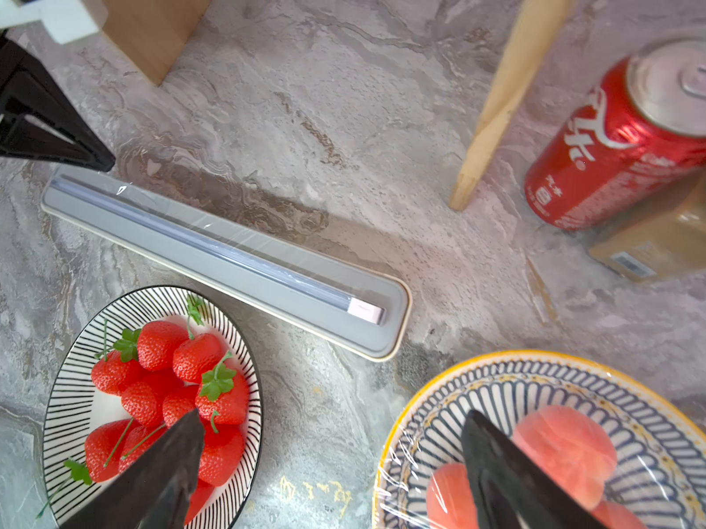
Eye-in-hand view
Can you tell how far the brown bottle located at (674,243) is from the camera in centimeters? Use a full sentence.
=> Measured from the camera, the brown bottle located at (674,243) is 18.4 cm away.
Find the depth of the red cola can located at (637,128). (in centimeters) Use a full sentence.
=> Looking through the camera, the red cola can located at (637,128) is about 15.3 cm away.
So how far is the red cola can located at (637,128) from the brown bottle located at (674,243) in centimeters? Use a full sentence.
=> The brown bottle located at (674,243) lies at a distance from the red cola can located at (637,128) of about 7.4 cm.
Looking at this photo, what's the depth of pixel (673,43) in centimeters? Use a full sentence.
=> Relative to the camera, pixel (673,43) sits at a depth of 15.2 cm.
The plastic wrap dispenser box located at (225,261) is it farther from camera than pixel (673,24)? True or false?
=> false
Who's farther from the camera here, pixel (318,177) or pixel (395,396)? Use a full sentence.
=> Between pixel (318,177) and pixel (395,396), the object deeper in the scene is pixel (318,177).
